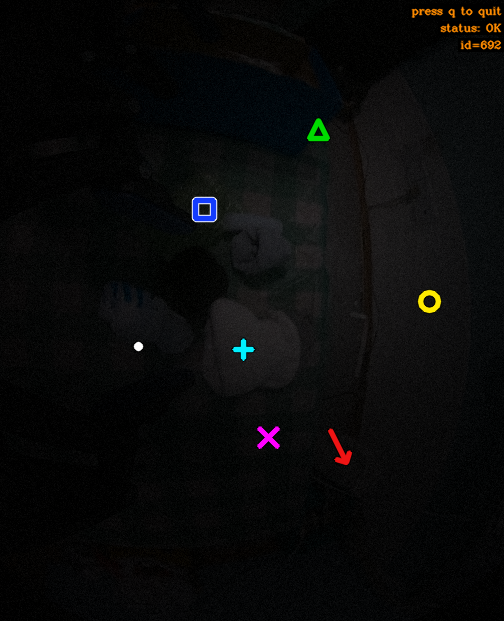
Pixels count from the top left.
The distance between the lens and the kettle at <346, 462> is 543 millimeters.
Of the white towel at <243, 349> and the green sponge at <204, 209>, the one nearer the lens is the white towel.
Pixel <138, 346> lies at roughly 227 millimeters from the camera.
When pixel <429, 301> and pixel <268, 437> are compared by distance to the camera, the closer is pixel <268, 437>.
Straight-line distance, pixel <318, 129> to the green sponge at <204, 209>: 169 millimeters.
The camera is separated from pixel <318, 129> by 227 millimeters.
